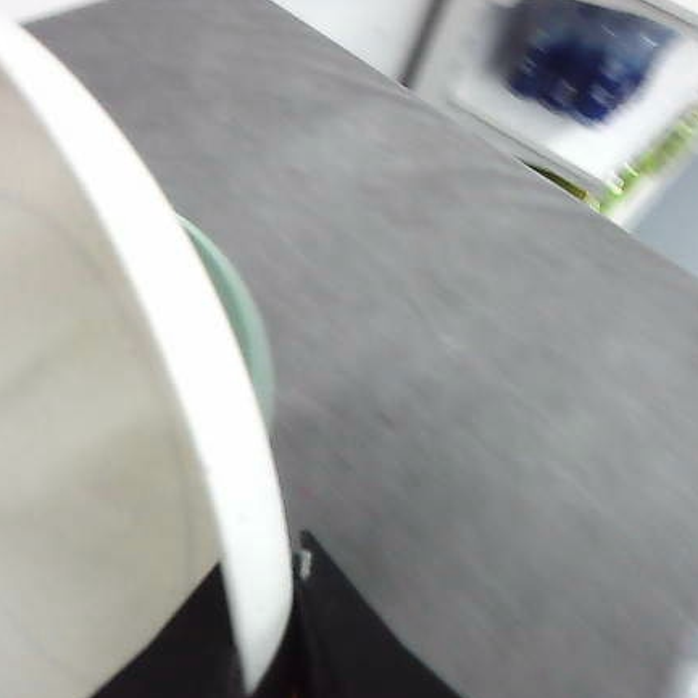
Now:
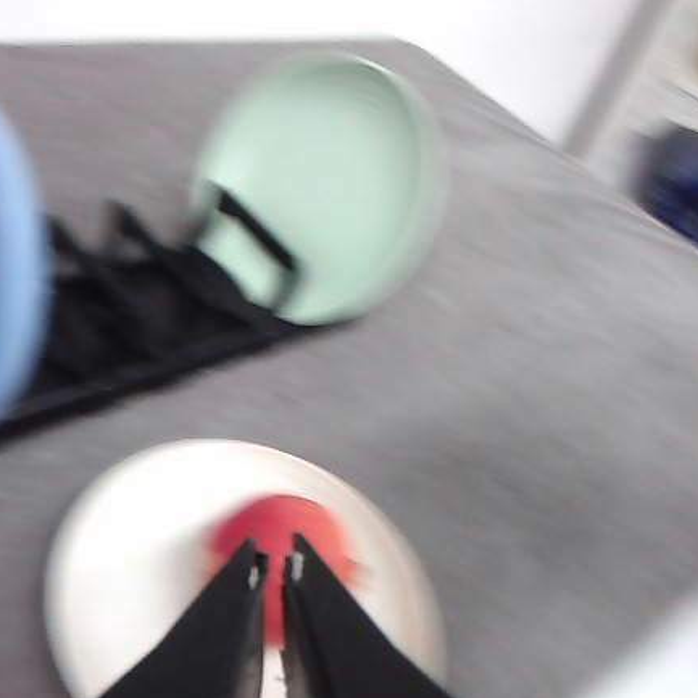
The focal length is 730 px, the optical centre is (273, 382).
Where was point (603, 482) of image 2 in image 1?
[541, 634]
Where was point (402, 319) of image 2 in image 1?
hidden
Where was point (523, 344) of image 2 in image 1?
[417, 440]
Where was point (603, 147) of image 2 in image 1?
[460, 26]
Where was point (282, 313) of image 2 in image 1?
hidden
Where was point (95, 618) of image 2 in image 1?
out of view
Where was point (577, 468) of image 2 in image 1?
[509, 623]
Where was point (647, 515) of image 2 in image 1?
[597, 666]
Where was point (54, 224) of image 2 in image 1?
out of view
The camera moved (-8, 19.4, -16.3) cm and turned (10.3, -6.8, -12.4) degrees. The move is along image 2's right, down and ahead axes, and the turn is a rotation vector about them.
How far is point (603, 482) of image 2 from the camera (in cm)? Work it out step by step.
Match in image 1: (541, 634)
Lens distortion: small
With the camera's turn undone = (541, 634) rotated by (-10.3, 6.8, 12.4) degrees = (589, 882)
Shift in y = 882 - 482 = 400 px
Pixels from centre = 882 - 382 = 500 px
Depth = (focal length * move down - pixels from centre * move ahead) / shift = (730 * 19.4 - 500 * (-16.3)) / 400 = (14162 - (-8150)) / 400 = 22312 / 400 = 55.8 cm
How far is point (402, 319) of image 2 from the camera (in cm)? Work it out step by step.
Match in image 1: hidden, so can't triangulate
Depth ≈ 63.4 cm
